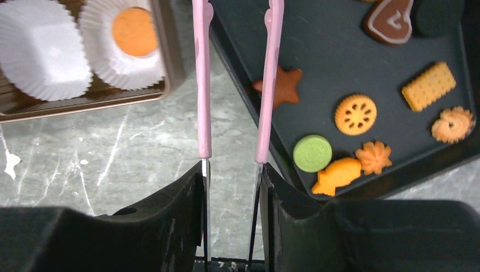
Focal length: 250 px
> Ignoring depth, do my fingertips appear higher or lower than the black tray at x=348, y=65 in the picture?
lower
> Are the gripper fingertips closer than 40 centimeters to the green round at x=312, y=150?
yes
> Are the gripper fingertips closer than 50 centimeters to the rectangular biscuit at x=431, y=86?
yes
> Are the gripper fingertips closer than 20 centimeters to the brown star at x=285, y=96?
yes
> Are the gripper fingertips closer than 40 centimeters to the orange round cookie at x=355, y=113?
yes
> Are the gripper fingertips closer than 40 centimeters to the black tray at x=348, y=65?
yes
